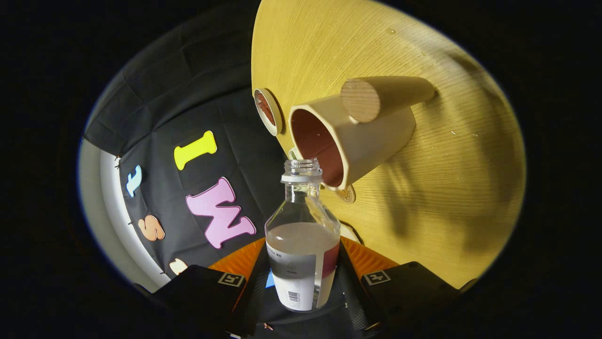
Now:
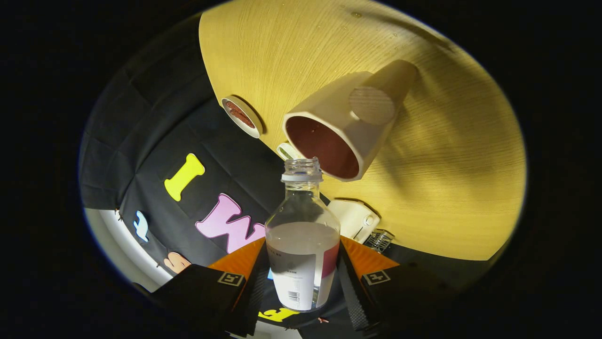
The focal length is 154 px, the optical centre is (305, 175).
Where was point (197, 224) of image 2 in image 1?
[188, 197]
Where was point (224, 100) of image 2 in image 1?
[256, 91]
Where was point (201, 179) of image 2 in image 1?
[210, 157]
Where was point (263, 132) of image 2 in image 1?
[281, 131]
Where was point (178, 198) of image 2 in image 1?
[180, 167]
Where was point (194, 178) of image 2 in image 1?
[203, 154]
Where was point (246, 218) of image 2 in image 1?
[236, 208]
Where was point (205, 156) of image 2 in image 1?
[222, 138]
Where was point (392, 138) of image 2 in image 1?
[396, 164]
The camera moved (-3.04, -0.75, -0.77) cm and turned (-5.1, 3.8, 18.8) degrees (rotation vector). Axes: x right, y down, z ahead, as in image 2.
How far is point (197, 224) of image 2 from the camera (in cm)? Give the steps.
Match in image 1: (188, 197)
Lens distortion: too large to triangulate
Estimated depth ≈ 63.9 cm
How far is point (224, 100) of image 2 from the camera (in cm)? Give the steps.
Match in image 1: (256, 91)
Lens distortion: too large to triangulate
Estimated depth ≈ 45.0 cm
